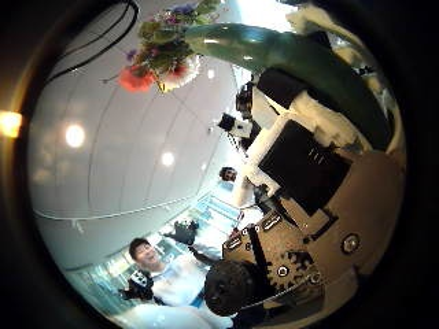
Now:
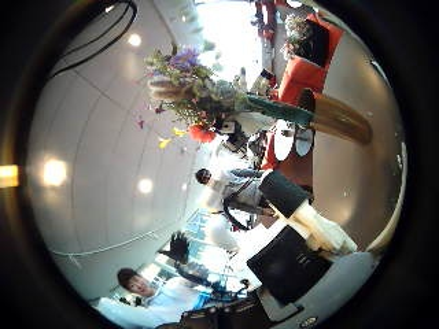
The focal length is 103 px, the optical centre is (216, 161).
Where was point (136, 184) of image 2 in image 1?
[160, 155]
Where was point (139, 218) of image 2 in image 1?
[155, 189]
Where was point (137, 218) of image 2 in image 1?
[154, 189]
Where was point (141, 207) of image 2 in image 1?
[160, 179]
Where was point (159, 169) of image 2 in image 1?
[184, 145]
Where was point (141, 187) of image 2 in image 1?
[164, 159]
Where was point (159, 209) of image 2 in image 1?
[177, 183]
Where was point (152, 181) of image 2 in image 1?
[176, 155]
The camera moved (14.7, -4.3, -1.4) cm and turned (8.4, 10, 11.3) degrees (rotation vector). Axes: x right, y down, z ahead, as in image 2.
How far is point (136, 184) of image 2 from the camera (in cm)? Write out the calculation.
In image 1: (160, 155)
Lens distortion: too large to triangulate
Estimated depth ≈ 168.4 cm
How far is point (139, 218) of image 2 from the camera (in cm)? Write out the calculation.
In image 1: (155, 189)
Lens distortion: too large to triangulate
Estimated depth ≈ 170.1 cm
